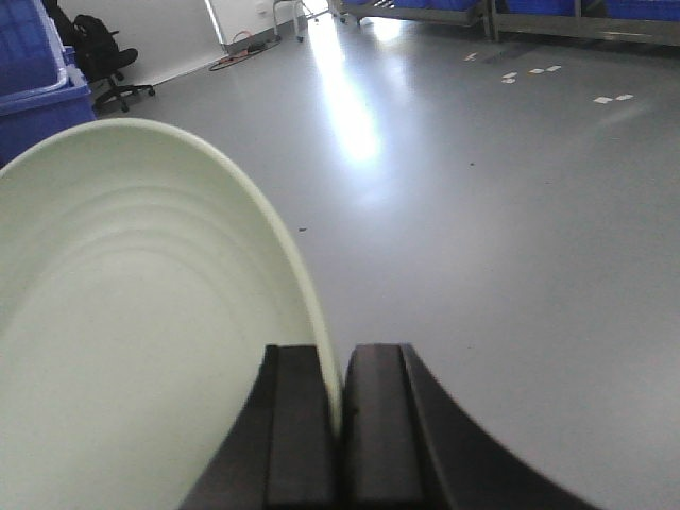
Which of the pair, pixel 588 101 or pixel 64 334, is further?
pixel 588 101

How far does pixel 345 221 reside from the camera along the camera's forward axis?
2.027 m

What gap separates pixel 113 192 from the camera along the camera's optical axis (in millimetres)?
197

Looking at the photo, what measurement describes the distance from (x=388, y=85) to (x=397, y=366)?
3.249 metres

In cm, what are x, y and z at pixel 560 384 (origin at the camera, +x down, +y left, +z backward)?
(32.6, -49.5, -118.6)

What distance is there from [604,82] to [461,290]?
1.481 metres

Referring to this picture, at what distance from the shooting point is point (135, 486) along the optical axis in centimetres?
17.9

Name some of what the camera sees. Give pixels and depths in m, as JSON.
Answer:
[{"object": "bare grey floor", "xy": [510, 211], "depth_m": 1.779}, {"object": "green plate", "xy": [139, 351], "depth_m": 0.193}]

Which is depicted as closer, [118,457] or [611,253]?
[118,457]

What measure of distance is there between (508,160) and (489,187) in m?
0.191

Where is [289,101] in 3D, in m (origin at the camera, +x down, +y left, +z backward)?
(-0.906, 0.323, -3.491)

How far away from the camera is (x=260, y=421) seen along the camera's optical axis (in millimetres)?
91

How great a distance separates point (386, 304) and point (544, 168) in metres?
0.848

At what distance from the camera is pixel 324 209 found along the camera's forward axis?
215.3cm

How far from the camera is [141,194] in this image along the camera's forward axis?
192 millimetres

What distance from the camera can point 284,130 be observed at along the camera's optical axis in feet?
10.043

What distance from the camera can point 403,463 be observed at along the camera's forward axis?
8.3 centimetres

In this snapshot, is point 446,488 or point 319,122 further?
point 319,122
